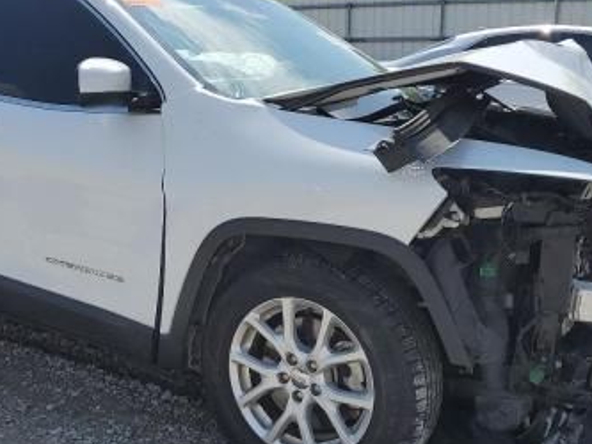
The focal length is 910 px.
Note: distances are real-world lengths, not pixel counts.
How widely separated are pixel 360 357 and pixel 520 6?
16520 millimetres

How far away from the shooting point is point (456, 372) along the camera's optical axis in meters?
3.16

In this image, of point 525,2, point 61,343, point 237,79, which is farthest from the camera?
point 525,2

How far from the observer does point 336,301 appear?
3.05m

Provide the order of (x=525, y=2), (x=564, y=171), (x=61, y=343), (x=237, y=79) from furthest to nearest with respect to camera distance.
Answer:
(x=525, y=2) → (x=61, y=343) → (x=237, y=79) → (x=564, y=171)

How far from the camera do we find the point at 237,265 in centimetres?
337

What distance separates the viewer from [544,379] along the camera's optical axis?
305 centimetres

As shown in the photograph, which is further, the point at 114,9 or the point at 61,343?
the point at 61,343

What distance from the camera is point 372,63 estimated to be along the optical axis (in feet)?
15.0

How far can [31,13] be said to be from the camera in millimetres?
3848

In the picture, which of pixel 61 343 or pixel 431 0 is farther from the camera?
pixel 431 0

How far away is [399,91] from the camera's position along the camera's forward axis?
391cm

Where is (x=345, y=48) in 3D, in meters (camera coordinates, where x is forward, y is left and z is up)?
(4.55, -0.24, 0.86)

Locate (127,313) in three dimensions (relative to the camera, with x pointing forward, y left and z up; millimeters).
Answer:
(3514, 661, -358)

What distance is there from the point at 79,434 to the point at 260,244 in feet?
3.87

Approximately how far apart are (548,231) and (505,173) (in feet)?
0.79

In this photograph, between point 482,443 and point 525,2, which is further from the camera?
point 525,2

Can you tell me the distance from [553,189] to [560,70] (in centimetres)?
50

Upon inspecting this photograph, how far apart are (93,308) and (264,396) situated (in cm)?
80

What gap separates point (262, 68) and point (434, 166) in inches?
43.1

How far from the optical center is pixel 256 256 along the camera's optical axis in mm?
3322

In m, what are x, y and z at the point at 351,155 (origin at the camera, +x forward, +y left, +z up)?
(3.07, -0.18, 0.22)

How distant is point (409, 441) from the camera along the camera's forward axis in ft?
9.89
